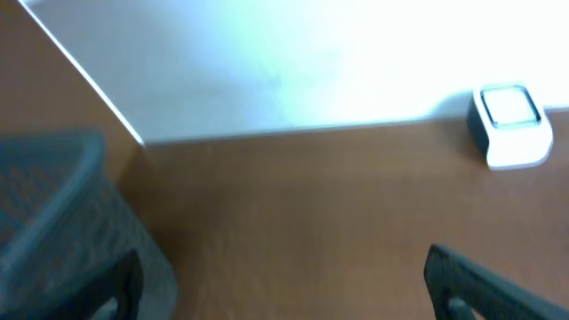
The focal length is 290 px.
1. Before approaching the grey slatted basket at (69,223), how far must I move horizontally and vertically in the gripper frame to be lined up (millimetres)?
left: 179; down: 79
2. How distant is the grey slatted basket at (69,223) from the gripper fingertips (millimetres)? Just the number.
229
